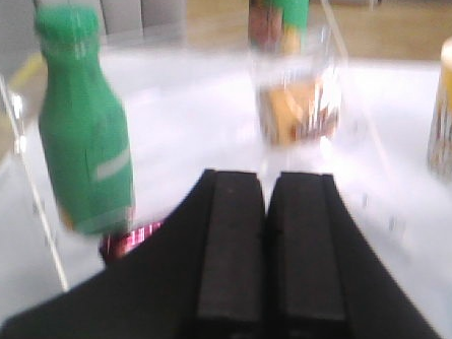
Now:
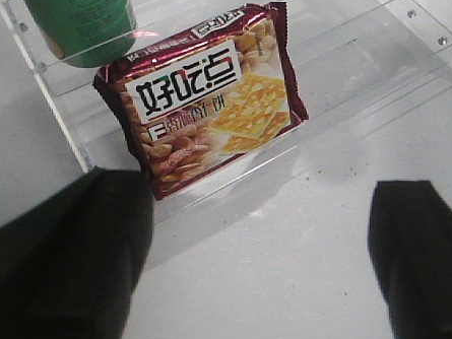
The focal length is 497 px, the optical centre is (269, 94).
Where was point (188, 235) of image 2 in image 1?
out of view
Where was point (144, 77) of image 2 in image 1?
hidden
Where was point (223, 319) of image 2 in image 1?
out of view
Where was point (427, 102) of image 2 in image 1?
hidden
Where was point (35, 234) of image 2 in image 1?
on the gripper
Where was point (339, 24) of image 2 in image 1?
hidden
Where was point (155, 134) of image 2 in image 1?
hidden
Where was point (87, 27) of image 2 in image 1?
[99, 207]
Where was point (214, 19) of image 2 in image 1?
hidden
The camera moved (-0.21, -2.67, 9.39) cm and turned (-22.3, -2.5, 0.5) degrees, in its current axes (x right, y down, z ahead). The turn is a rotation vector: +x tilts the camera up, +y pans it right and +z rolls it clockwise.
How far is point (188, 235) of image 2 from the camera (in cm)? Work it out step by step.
Match in image 1: out of view, so can't triangulate
Depth by eye ~ 39.1 cm
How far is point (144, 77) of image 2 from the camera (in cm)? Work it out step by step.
Match in image 1: hidden, so can't triangulate
Depth by eye ~ 32.6 cm
